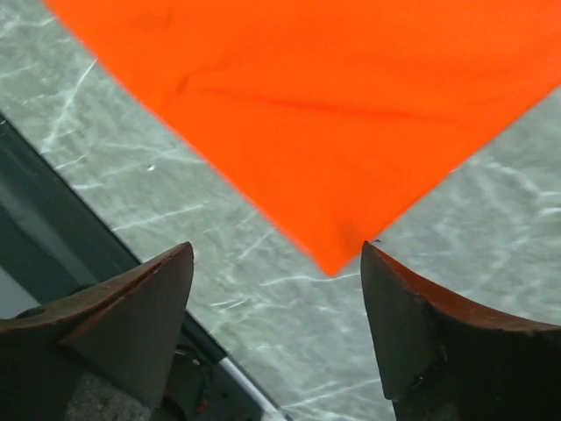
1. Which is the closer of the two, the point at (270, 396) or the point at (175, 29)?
The point at (175, 29) is closer.
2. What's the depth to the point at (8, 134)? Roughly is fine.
31 centimeters or so.
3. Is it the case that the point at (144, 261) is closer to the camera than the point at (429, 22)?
No
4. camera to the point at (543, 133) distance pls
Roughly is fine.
I'd estimate 27 centimeters.
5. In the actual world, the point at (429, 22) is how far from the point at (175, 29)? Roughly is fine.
I'd say 20 centimeters.
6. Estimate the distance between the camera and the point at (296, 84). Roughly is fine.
28 centimeters.
